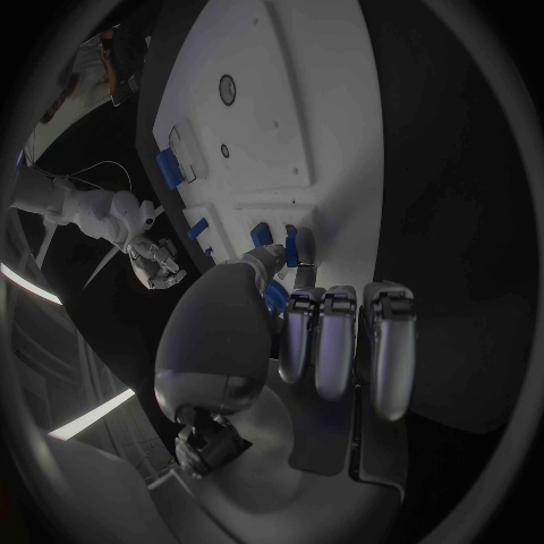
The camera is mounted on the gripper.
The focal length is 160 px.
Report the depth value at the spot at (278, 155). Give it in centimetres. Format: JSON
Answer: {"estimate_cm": 10.5}
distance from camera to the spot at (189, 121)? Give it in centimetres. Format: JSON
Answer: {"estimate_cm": 14.9}
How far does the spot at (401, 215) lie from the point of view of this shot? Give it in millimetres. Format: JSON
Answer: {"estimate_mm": 80}
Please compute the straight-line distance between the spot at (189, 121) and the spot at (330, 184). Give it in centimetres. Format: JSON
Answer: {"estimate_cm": 19.2}
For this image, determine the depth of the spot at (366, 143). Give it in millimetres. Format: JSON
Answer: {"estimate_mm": 70}
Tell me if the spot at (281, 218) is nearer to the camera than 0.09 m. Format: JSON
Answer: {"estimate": false}
